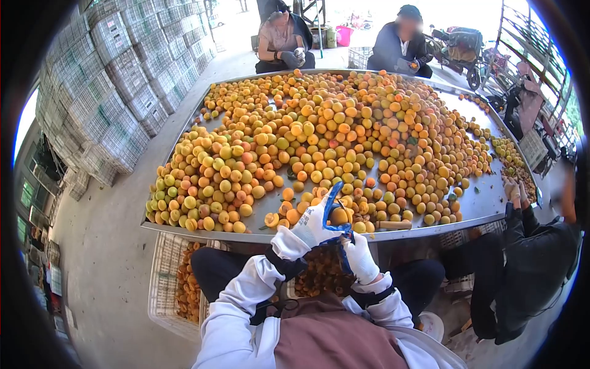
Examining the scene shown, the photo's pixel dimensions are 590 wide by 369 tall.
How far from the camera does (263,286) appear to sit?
355mm

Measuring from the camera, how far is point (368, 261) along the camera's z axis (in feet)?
1.225

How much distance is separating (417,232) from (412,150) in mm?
325

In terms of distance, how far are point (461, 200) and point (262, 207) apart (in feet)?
2.631

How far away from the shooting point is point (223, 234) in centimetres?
53.0

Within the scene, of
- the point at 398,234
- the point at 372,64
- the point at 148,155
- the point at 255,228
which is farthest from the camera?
the point at 148,155

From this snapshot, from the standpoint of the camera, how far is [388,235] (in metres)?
0.490

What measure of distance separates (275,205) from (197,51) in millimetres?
2825

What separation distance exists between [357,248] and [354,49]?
2096 millimetres

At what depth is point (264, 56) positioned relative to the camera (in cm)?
108.5

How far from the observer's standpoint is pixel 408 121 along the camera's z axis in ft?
2.107

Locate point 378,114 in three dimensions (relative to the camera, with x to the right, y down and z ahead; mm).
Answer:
(322, -292, 712)

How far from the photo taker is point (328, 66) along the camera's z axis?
1944 millimetres

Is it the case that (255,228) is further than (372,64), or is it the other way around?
(372,64)

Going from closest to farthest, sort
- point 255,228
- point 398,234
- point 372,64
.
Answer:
point 398,234 → point 255,228 → point 372,64

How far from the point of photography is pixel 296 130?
27.11 inches

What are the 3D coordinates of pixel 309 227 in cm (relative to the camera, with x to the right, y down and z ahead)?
(1.4, 8.8, 37.7)

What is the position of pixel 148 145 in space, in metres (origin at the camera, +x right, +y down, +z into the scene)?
(-1.597, -0.401, 1.445)

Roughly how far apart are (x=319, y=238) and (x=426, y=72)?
54.31 inches

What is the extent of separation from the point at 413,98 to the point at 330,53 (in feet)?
6.553

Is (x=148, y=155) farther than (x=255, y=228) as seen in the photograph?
Yes

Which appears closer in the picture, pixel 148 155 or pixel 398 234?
pixel 398 234

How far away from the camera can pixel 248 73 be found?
2.009m
